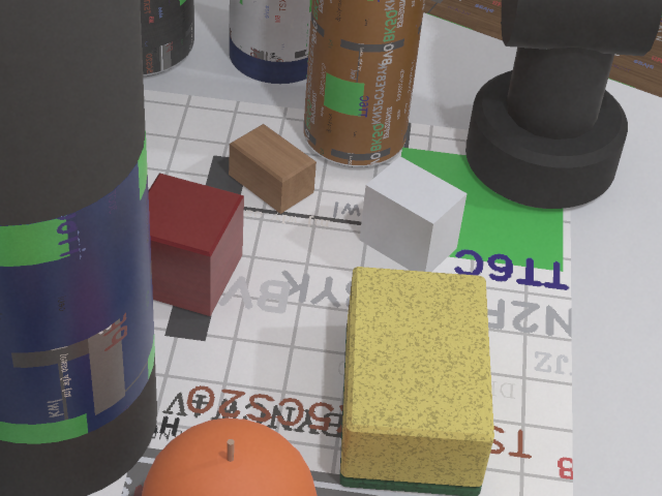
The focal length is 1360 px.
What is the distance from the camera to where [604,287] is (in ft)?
2.10

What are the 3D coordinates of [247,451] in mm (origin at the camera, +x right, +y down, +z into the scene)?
(-30, 73, 487)

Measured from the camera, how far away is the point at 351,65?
0.64 m

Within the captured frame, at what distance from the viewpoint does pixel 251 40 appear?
714 millimetres

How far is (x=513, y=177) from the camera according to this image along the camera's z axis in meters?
0.66

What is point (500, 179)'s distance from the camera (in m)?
0.67

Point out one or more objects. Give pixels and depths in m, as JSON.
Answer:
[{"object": "block", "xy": [272, 167], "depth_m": 0.648}, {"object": "sponge", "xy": [417, 382], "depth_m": 0.539}, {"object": "cube", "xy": [193, 242], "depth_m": 0.584}]

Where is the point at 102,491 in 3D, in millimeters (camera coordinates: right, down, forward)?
(-91, 98, 541)

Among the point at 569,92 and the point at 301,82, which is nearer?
the point at 569,92

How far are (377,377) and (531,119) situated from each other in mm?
180

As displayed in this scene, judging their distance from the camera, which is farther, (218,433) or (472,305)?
(472,305)

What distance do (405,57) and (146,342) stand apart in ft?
0.68

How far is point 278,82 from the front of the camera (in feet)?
2.39

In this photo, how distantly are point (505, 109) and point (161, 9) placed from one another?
183 mm

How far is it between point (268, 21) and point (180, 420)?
0.23 m

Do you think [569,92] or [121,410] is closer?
[121,410]

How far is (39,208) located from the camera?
16.66 inches

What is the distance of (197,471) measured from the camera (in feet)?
1.58
